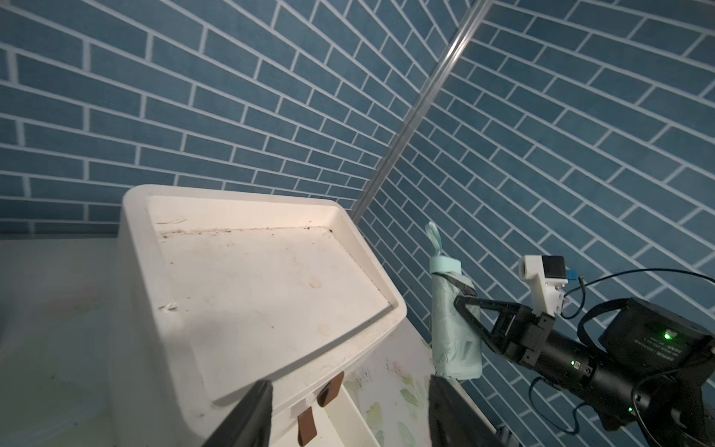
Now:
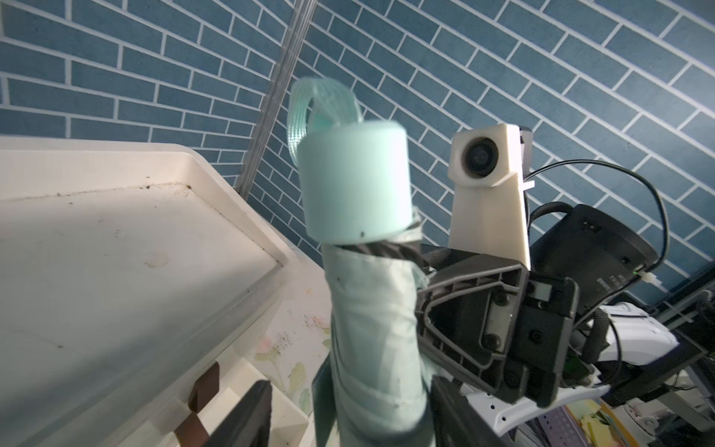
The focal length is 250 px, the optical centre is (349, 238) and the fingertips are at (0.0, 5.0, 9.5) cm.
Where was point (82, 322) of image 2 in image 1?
[281, 315]
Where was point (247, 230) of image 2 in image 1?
[368, 272]
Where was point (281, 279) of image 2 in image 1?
[394, 319]
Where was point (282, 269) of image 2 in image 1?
[394, 310]
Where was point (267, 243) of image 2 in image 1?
[383, 286]
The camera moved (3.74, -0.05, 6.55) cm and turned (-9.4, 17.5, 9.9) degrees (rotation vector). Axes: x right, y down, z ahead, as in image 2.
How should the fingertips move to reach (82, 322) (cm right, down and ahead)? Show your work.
Same point in image 1: (281, 315)
Lens distortion: small
Without the rotation = (281, 315) rotated by (9.4, -17.5, -9.9) degrees = (207, 297)
Shift in x = 207 - 82 = 125 px
Pixels from centre = 207 - 349 = -142 px
Depth = (focal length * move right - pixels from centre * move ahead) / shift = (250 * 3.74 - (-142) * 6.55) / 125 = (935 - (-930.1)) / 125 = 1865.1 / 125 = 14.9 cm
Right of the camera ≈ -15.9 cm
Down from the camera ≈ 4.6 cm
From the fingertips = (right, down, depth) - fingertips = (-15.9, 4.6, 14.9) - (0.0, 5.0, 9.5) = (-15.9, -0.4, 5.4) cm
If I closed now, would that point be between the fingertips? no
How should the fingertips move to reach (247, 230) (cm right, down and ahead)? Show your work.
Same point in image 1: (368, 272)
Lens distortion: small
Without the rotation = (368, 272) rotated by (9.4, -17.5, -9.9) degrees = (293, 234)
Shift in x = 293 - 247 = 46 px
Pixels from centre = 293 - 349 = -56 px
Depth = (focal length * move right - pixels from centre * move ahead) / shift = (250 * 3.74 - (-56) * 6.55) / 46 = (935 - (-366.8)) / 46 = 1301.8 / 46 = 28.3 cm
Right of the camera = (x - centre x) * depth / focal length = (247 - 349) * 28.3 / 250 = -11.5 cm
Down from the camera = (y - centre y) * depth / focal length = (230 - 238) * 28.3 / 250 = -0.9 cm
From the fingertips = (right, down, depth) - fingertips = (-11.5, -0.9, 28.3) - (0.0, 5.0, 9.5) = (-11.5, -5.9, 18.8) cm
If I closed now, would that point be between the fingertips? no
